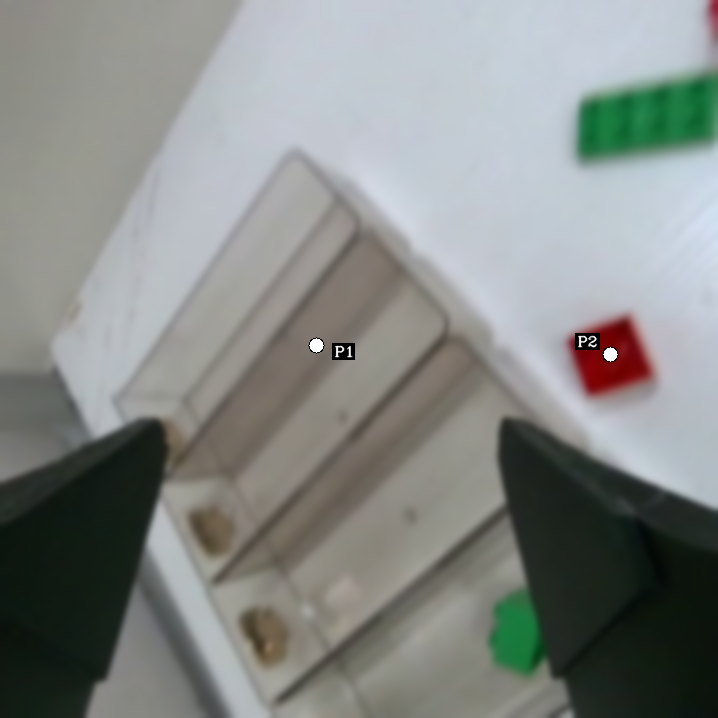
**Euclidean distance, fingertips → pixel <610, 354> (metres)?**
0.184

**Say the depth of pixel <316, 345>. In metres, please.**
0.407

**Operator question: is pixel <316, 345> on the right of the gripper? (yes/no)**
No.

